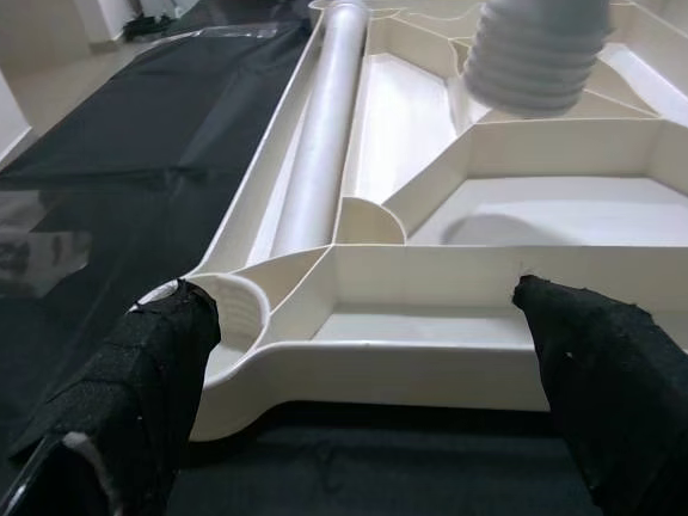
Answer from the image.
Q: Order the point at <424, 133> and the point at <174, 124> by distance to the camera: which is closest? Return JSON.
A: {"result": "point at <424, 133>"}
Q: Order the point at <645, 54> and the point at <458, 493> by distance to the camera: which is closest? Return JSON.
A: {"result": "point at <458, 493>"}
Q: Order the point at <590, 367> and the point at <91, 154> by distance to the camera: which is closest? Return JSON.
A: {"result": "point at <590, 367>"}
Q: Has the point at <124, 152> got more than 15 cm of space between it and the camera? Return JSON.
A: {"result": true}
